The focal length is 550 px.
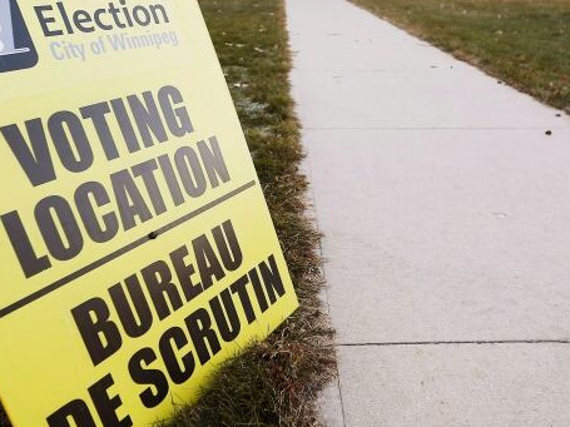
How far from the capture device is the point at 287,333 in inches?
76.5

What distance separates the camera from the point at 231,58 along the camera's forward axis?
267 inches

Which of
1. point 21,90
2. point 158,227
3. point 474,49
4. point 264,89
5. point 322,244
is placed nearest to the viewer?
point 21,90

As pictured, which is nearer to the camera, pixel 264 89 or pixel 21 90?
pixel 21 90

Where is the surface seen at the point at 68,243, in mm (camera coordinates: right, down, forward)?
(-544, 75, 1344)

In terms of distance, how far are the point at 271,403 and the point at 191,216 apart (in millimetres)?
601

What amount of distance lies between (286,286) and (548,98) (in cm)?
425

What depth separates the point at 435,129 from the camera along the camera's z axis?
4299 millimetres

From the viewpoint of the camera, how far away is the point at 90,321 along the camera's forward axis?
1.37m

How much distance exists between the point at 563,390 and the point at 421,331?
454 millimetres

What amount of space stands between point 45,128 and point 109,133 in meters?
0.20

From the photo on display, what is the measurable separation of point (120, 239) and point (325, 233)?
1373 millimetres

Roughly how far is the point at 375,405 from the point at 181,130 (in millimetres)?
1036

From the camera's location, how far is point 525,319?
82.7 inches

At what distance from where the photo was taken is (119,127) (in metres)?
1.55

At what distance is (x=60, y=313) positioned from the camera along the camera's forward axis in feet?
4.27

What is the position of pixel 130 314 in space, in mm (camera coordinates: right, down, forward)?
(-416, 273, 1463)

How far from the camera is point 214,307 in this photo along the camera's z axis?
1.72 m

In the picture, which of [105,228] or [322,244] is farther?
[322,244]

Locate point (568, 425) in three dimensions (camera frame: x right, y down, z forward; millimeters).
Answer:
(797, 599, 1658)

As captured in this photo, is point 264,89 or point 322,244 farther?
point 264,89

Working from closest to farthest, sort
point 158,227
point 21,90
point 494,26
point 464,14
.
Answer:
point 21,90 < point 158,227 < point 494,26 < point 464,14

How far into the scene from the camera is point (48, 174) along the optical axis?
4.37 feet
